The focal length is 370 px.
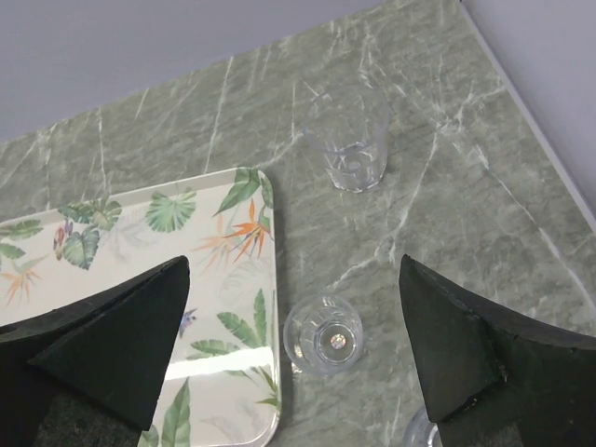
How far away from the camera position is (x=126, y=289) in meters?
0.106

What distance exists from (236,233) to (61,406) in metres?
0.354

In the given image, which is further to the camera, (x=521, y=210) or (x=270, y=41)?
(x=270, y=41)

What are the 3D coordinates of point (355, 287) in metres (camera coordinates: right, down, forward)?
(0.050, 0.066, 0.368)

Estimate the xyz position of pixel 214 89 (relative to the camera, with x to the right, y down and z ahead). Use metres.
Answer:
(-0.135, -0.197, 0.547)

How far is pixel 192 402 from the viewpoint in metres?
0.356

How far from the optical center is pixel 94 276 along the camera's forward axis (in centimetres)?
45.1

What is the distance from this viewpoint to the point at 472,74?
43.8 cm

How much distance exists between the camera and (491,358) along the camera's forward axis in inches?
2.93

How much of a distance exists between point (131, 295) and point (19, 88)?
25.71 inches

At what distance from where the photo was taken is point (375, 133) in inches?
17.04

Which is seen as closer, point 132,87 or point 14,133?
point 132,87

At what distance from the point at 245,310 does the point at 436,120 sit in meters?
0.303

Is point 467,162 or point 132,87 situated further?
point 132,87

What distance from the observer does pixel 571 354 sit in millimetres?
53

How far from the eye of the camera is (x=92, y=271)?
17.88 inches

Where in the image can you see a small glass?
(324, 337)

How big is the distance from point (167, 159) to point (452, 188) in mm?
375
